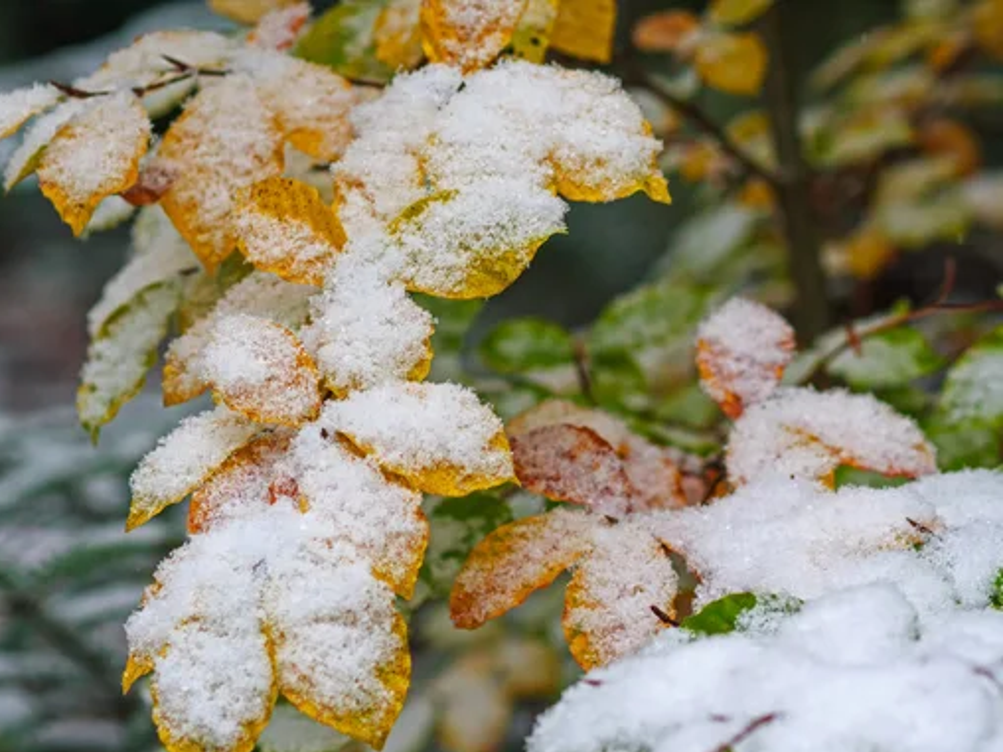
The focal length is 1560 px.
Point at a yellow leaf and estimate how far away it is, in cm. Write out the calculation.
Location: (425, 435)
Opposite edges: (326, 405), (512, 462)
Apparent size = √((512 - 326)² + (462 - 405)²) = 195 px
True size ≈ 5.3 cm
Depth = focal length · true size / apparent size = 1560 · 5.3 / 195 = 42.4 cm
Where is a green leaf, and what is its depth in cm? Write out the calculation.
Location: (123, 354)
Opposite edges: (83, 425), (166, 281)
Apparent size = √((166 - 83)² + (425 - 281)²) = 166 px
True size ≈ 5.5 cm
Depth = focal length · true size / apparent size = 1560 · 5.5 / 166 = 51.7 cm
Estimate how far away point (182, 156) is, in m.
0.476
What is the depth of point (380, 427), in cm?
42.2
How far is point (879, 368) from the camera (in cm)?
57.8
